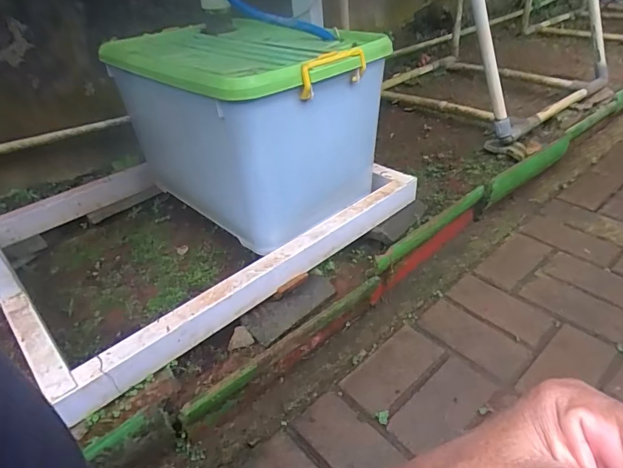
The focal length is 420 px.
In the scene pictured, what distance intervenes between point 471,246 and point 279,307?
51.9 centimetres

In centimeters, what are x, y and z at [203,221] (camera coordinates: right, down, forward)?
(-25.6, -3.0, 99.7)

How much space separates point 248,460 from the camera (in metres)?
0.666

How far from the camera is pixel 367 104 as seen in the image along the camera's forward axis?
77.4 centimetres

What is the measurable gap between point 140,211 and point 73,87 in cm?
34.6

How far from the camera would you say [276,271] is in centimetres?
73.9

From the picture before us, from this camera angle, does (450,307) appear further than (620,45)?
No

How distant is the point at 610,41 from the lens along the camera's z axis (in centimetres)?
190.6

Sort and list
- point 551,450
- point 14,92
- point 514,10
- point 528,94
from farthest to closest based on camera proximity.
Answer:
point 514,10 > point 528,94 > point 14,92 > point 551,450

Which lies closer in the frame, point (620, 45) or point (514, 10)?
point (620, 45)

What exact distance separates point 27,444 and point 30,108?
1060 millimetres

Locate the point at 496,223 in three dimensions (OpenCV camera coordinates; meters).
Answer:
(0.475, -0.028, 1.081)

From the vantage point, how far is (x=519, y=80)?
156.5 centimetres

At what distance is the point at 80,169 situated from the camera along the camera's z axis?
113.1cm

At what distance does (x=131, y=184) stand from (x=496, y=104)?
96.0cm

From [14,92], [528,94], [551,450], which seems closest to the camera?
[551,450]

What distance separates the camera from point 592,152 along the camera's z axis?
51.84 inches

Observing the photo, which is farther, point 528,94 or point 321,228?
point 528,94

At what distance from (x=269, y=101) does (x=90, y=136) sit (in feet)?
2.324

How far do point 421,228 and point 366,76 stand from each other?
354mm

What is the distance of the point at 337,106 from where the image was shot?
28.04 inches

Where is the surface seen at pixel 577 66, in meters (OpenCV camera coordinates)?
(1.086, -0.682, 1.720)

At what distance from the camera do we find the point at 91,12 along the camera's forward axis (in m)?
0.990
